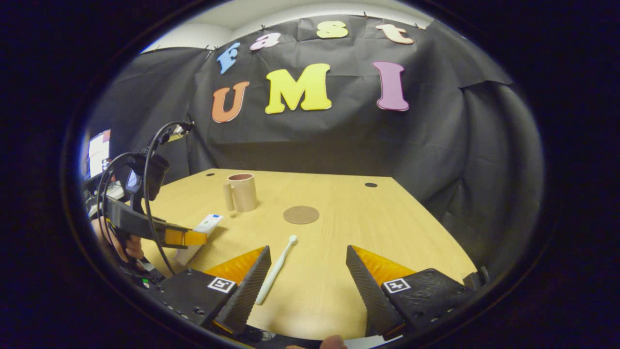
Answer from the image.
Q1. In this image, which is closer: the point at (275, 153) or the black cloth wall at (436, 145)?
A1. The black cloth wall at (436, 145) is the nearer one.

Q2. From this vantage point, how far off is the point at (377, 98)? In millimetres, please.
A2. I'd say 559 millimetres.

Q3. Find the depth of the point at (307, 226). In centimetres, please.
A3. 34.7 centimetres from the camera.

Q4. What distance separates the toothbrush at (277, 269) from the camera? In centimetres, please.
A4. Approximately 20.7 centimetres.

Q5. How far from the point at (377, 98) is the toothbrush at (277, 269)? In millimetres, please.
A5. About 761 millimetres apart.

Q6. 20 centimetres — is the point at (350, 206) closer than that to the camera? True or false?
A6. false

